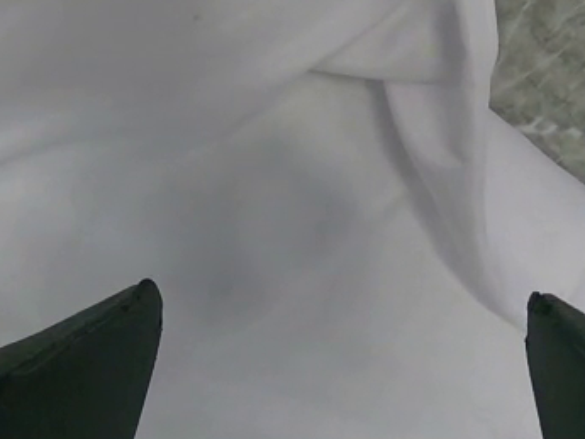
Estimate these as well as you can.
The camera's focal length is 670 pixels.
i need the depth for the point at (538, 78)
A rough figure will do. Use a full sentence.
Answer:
In camera coordinates, the point at (538, 78) has a depth of 28 centimetres.
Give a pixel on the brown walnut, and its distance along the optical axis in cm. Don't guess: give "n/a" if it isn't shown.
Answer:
n/a
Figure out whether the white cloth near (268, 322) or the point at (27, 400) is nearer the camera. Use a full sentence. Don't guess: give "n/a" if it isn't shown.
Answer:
Of the point at (27, 400) and the white cloth near (268, 322), the one in front from the camera's view is the point at (27, 400).
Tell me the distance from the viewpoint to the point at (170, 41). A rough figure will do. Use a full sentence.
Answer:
The z-distance from the camera to the point at (170, 41) is 23 centimetres.
